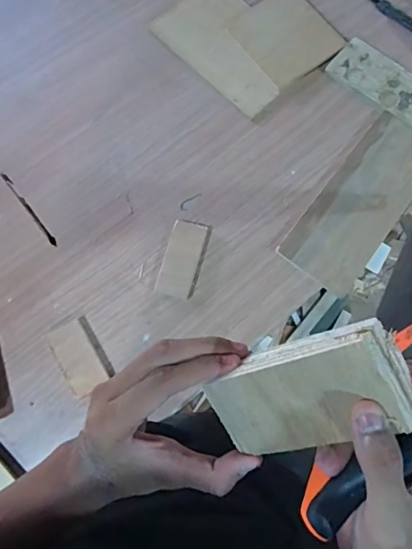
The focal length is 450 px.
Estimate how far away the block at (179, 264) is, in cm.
73.7
